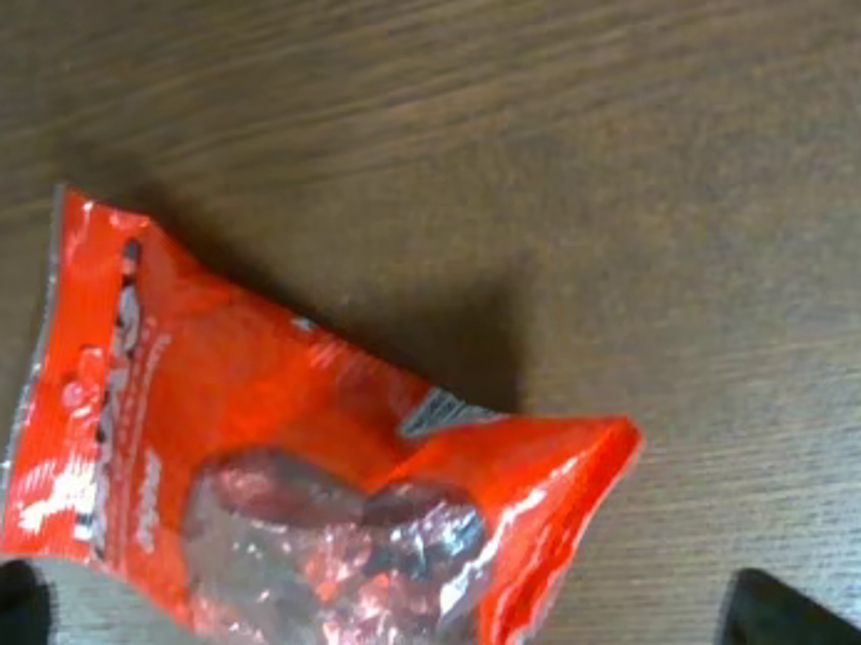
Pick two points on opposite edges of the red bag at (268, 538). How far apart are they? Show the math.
Actual size: about 7.9 cm
Edges: (225, 644), (349, 347)
Apparent size = sqrt((349 - 225)^2 + (644 - 347)^2) = 322 px
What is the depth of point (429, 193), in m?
0.21
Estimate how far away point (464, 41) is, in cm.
20.0
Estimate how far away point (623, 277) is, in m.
0.20
